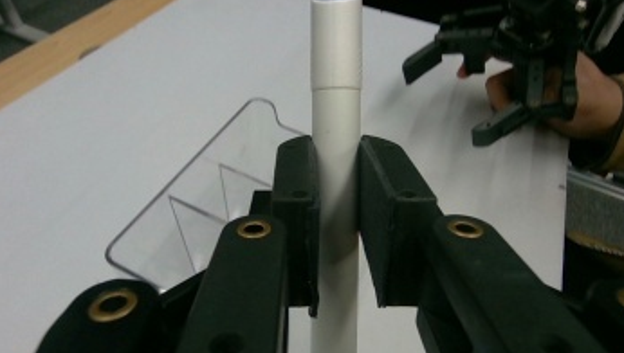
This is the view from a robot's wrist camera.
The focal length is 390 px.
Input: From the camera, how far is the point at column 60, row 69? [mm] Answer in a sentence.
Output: It's about 447 mm away.
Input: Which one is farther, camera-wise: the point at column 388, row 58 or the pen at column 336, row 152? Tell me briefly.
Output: Looks like the point at column 388, row 58.
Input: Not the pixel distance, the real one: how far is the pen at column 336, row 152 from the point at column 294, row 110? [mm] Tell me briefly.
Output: About 306 mm apart.
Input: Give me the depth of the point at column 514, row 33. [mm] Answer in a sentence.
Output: Its depth is about 321 mm.
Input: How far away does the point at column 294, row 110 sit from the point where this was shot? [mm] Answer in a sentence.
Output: It's roughly 402 mm from the lens.
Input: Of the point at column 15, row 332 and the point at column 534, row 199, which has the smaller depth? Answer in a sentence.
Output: The point at column 15, row 332 is in front.
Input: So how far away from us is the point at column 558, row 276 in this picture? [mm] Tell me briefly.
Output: Maybe 295 mm.
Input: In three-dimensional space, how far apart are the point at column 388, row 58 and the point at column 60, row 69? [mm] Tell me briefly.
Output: Roughly 382 mm.
